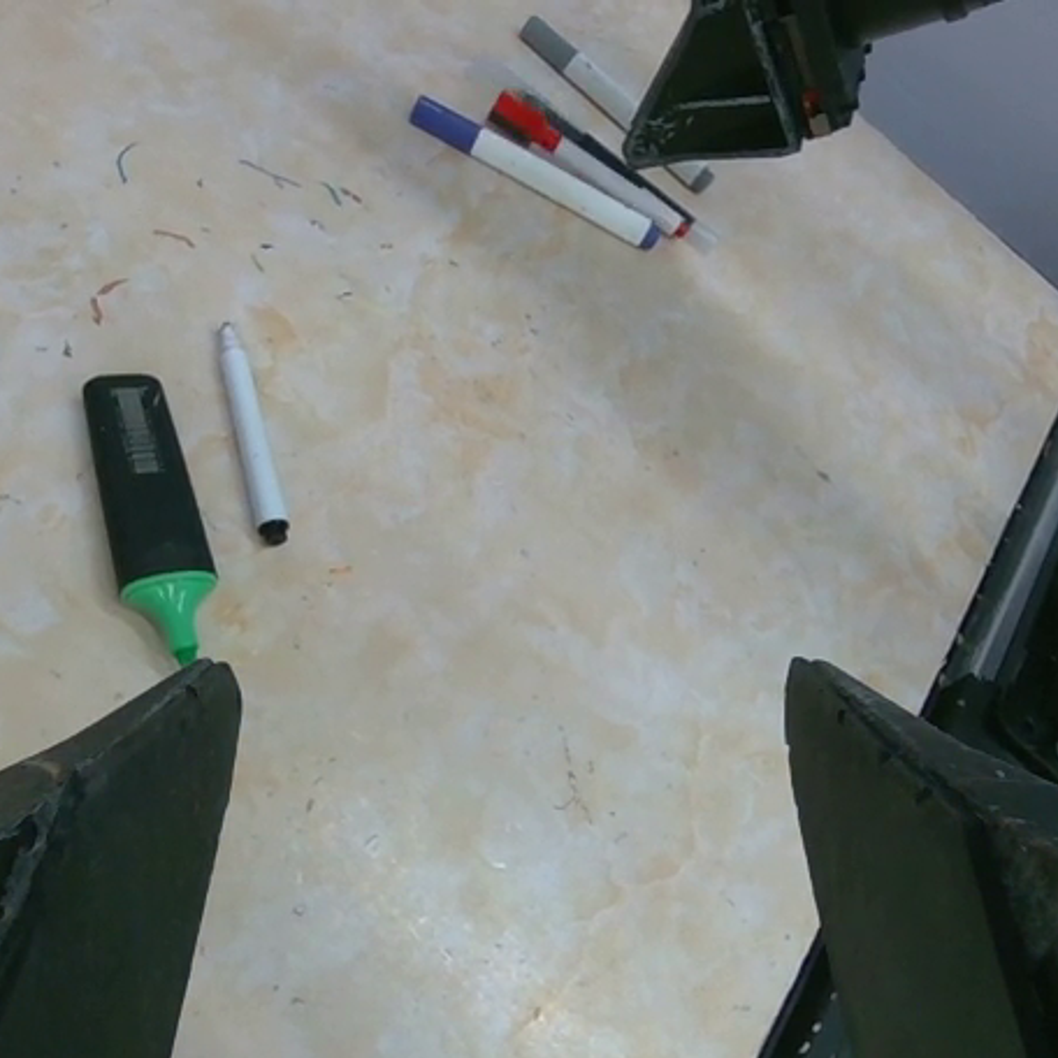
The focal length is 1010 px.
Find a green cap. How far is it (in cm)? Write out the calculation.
Pixel: (170, 592)
Opposite edges: (157, 625), (212, 574)
Span in pixels = sqrt((212 - 157)^2 + (625 - 574)^2) = 75 px
Physical span ≈ 2.0 cm
Depth = focal length * physical span / span in pixels = 1010 * 2.0 / 75 = 26.9 cm
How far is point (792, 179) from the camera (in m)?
0.542
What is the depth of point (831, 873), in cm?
12.6
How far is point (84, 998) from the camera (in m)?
0.095
